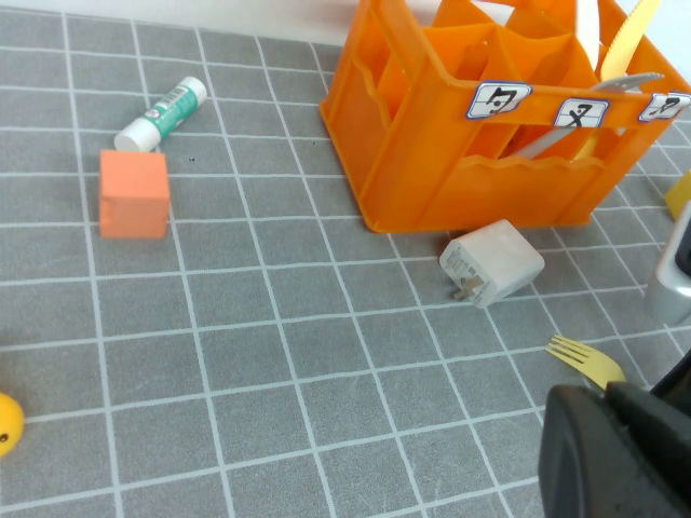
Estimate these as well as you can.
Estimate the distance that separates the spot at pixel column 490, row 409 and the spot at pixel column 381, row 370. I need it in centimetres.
6.7
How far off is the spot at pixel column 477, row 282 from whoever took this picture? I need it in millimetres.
409
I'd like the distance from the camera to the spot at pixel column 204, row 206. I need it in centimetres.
40.1
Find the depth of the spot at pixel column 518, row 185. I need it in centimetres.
43.2
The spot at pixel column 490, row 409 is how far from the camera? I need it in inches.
14.7
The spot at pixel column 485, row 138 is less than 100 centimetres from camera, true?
yes
